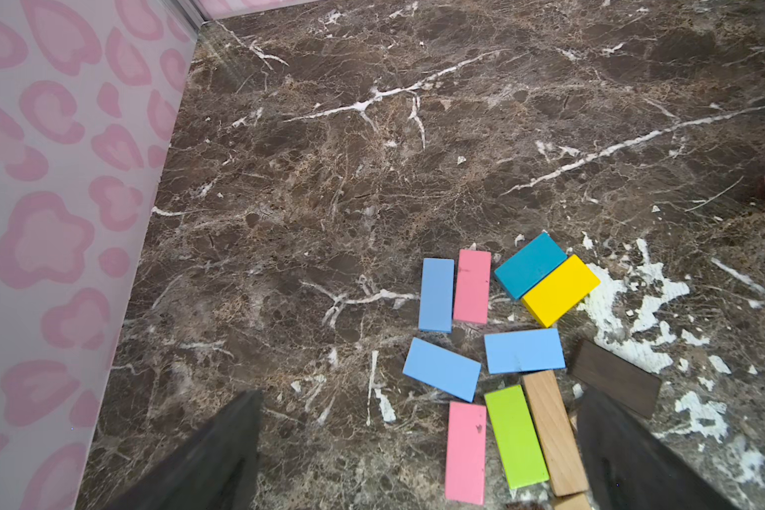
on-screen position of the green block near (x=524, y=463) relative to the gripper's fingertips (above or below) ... Below.
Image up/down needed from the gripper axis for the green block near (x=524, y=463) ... Down.
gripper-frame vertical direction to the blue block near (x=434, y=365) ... Down.
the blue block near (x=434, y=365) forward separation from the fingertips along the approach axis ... 13.4 cm.
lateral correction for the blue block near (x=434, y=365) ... 1.3 cm to the right.
